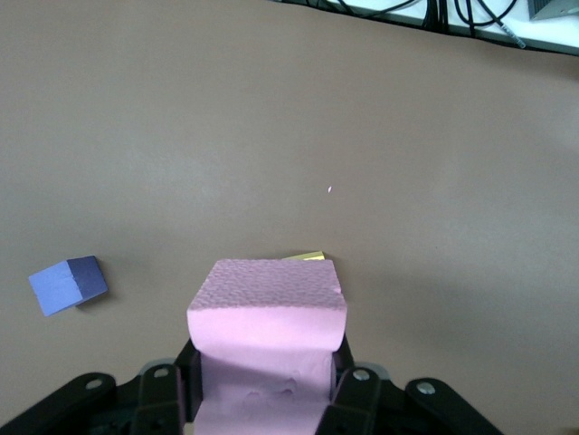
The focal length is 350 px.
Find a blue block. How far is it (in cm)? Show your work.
Pixel: (69, 283)
Edges: (60, 263), (76, 304)
Apparent size = sqrt((76 - 60)^2 + (304 - 263)^2) = 44 px
Real size ≈ 6.0 cm
Depth = focal length * real size / apparent size = 350 * 6.0 / 44 = 47.7 cm
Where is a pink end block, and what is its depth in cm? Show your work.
Pixel: (266, 319)
Edges: (196, 347), (337, 347)
Apparent size = 337 - 196 = 141 px
Real size ≈ 5.4 cm
Depth = focal length * real size / apparent size = 350 * 5.4 / 141 = 13.4 cm
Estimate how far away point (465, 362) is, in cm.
50.2
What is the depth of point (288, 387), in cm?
13.6
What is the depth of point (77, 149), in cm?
53.0
